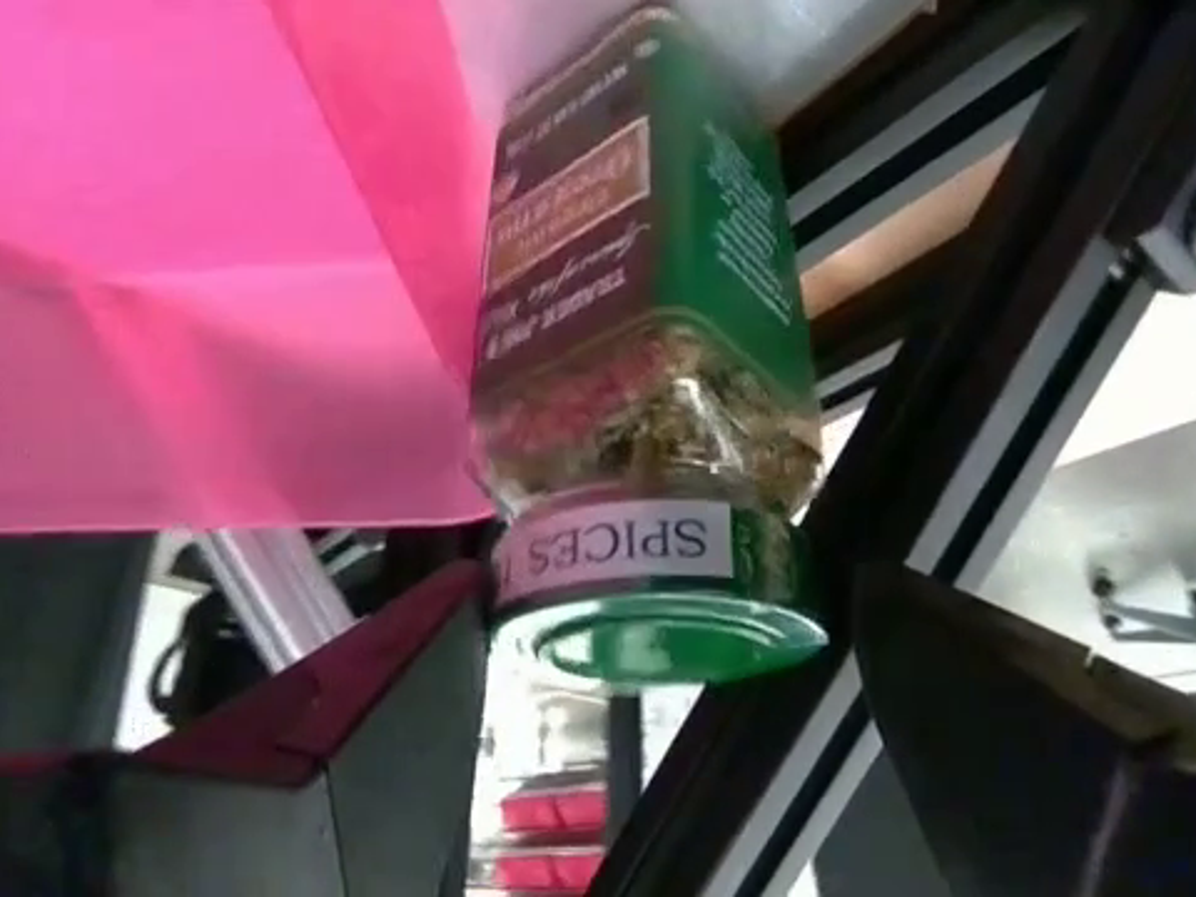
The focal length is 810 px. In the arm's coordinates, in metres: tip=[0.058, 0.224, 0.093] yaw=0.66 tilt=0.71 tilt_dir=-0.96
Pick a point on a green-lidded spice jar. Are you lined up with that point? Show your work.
Green-lidded spice jar: at (641, 325)
Going straight down, the gripper lands at: (685, 588)
Offset right in the image ≈ -0.008 m
Offset up in the image ≈ 0.028 m
Image right, in the arm's axes = (cos(yaw), sin(yaw)) = (cos(0.66), sin(0.66)) = (0.790, 0.613)
Image up, in the arm's axes = (-sin(yaw), cos(yaw)) = (-0.613, 0.790)
Move = offset right × image right + offset up × image up = -0.008 × (0.790, 0.613) + 0.028 × (-0.613, 0.790) = (-0.023, 0.017) m
Goal = tip + move = (0.058, 0.224) + (-0.023, 0.017) = (0.035, 0.241) m
Distance to move = √((-0.023)² + 0.017²) = 0.029 m
Lined up (within 0.02 m)? 0.029 ≥ 0.02, so no
